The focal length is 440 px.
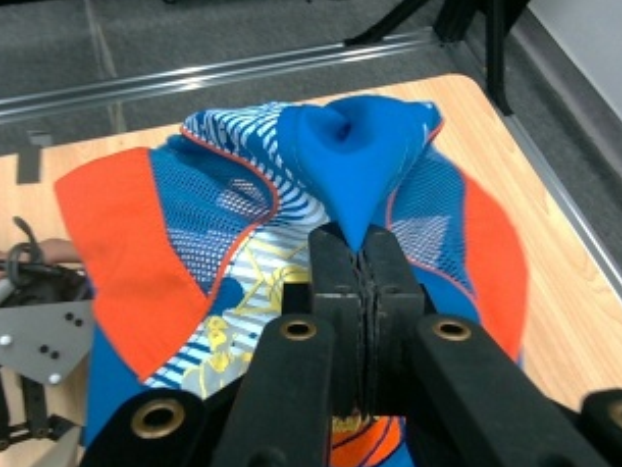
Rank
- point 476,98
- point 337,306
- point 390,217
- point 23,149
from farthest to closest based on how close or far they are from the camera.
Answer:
point 476,98 → point 23,149 → point 390,217 → point 337,306

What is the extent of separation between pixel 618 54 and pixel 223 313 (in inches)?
61.44

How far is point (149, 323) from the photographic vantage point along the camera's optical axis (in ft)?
0.417

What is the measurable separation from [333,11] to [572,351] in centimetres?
143.2

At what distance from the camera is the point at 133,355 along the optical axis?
0.123 m

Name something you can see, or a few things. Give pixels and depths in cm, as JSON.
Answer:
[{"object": "blue fabric", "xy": [347, 164], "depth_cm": 11.4}]

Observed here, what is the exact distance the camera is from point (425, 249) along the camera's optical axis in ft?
0.443

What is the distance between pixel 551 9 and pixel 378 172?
1666 mm

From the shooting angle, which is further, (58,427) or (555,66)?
(555,66)

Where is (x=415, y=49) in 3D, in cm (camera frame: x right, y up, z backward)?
(35.4, 62.6, -150.3)

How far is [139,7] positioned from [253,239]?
5.196ft

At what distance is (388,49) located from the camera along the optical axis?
4.831 feet

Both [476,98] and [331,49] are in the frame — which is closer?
[476,98]

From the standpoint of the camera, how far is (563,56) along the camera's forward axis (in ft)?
4.649

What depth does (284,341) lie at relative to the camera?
0.068 metres

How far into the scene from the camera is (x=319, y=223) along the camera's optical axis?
0.124 metres

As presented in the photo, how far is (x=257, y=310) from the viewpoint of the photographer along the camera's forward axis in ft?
0.391

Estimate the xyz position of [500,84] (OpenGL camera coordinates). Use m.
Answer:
(0.574, 0.451, -1.336)
